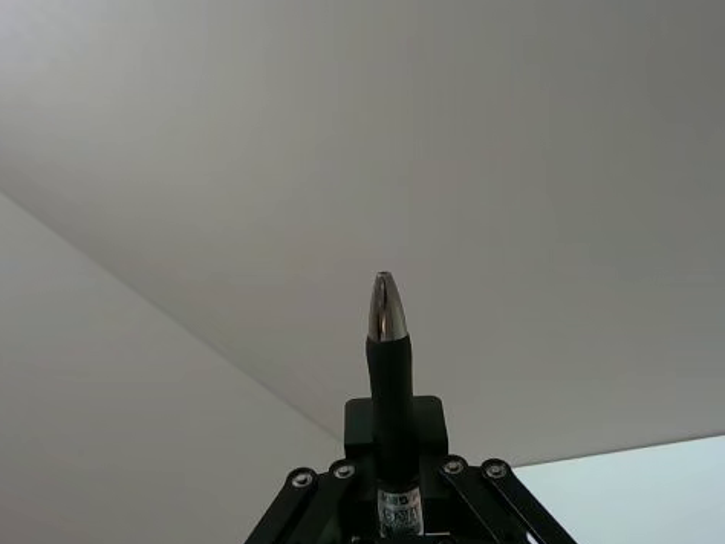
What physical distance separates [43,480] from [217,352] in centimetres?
25.3

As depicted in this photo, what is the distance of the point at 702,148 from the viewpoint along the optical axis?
0.302 m

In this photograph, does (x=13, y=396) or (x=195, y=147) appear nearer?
(x=195, y=147)

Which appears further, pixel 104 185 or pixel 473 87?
pixel 104 185

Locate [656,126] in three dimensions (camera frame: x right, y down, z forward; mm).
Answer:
(153, -76, 304)

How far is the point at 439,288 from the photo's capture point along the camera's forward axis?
49.7 cm

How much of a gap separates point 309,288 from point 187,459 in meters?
0.368

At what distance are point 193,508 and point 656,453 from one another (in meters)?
0.571

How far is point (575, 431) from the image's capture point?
561mm

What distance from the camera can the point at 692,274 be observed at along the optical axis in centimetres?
36.5

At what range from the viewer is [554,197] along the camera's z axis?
0.371 metres

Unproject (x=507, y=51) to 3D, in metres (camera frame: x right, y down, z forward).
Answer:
(0.077, -0.118, 0.312)

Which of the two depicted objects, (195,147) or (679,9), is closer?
(679,9)

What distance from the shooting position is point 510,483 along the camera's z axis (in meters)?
0.135

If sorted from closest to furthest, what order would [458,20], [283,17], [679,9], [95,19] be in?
[679,9]
[458,20]
[283,17]
[95,19]

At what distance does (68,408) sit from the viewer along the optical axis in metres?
0.769

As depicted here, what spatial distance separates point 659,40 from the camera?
0.890ft

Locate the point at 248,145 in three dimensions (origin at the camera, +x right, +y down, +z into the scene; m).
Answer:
(-0.090, -0.101, 0.476)

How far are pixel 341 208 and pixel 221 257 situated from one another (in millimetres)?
205

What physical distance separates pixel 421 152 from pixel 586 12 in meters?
0.142

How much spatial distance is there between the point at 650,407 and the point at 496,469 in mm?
402

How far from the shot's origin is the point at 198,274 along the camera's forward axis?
694 millimetres

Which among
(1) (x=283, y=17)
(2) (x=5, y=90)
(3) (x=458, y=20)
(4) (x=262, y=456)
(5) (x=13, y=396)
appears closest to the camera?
(3) (x=458, y=20)
